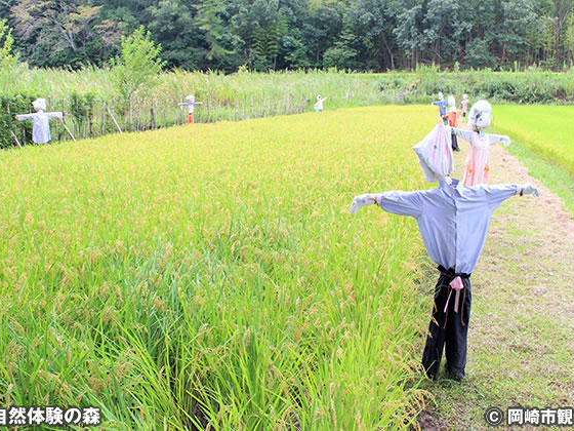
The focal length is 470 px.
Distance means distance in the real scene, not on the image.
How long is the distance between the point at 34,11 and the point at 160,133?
124 feet

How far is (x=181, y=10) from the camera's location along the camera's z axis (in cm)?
4279

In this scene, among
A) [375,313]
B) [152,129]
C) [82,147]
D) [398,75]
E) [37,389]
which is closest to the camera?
[37,389]

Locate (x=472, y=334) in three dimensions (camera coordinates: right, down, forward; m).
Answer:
(1.20, 0.77, 3.09)

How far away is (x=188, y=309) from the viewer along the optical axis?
2.25 m

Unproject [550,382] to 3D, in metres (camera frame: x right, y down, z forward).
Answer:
(1.41, 0.89, 2.56)

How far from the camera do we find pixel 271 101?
1994 cm

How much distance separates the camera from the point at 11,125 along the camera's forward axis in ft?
30.6

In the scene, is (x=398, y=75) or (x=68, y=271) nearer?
(x=68, y=271)

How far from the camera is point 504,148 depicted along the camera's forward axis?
12165mm

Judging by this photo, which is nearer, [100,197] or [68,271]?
[68,271]

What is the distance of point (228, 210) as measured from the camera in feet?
12.7

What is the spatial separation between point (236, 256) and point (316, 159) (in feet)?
13.2

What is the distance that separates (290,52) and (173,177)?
46.9 meters

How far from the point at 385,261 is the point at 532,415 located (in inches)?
44.5

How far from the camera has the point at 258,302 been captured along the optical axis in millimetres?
2246

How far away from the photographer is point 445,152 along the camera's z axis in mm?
2494

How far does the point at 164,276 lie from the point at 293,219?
5.61 feet

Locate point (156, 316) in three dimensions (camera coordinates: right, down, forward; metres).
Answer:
(-0.61, 0.47, 2.16)

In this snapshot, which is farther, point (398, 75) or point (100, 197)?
point (398, 75)

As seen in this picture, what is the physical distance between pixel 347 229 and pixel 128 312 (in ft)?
6.39

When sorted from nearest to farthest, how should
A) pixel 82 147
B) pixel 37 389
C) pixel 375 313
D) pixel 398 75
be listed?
pixel 37 389 → pixel 375 313 → pixel 82 147 → pixel 398 75

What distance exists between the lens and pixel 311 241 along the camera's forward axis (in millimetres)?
3194
